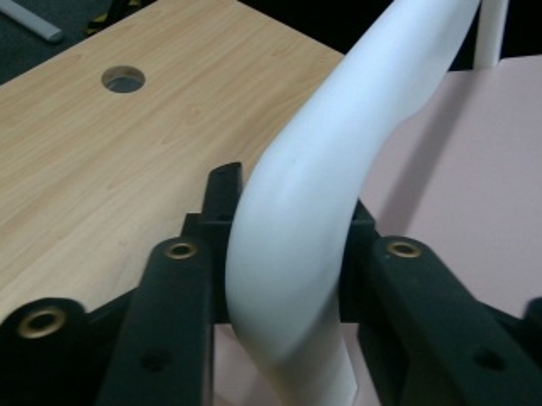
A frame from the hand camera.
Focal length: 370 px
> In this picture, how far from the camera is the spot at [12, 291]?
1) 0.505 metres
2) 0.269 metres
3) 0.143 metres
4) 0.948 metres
2
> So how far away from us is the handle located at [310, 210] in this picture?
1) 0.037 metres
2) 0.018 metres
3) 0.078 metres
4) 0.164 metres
3
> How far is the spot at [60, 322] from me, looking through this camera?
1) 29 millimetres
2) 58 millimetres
2
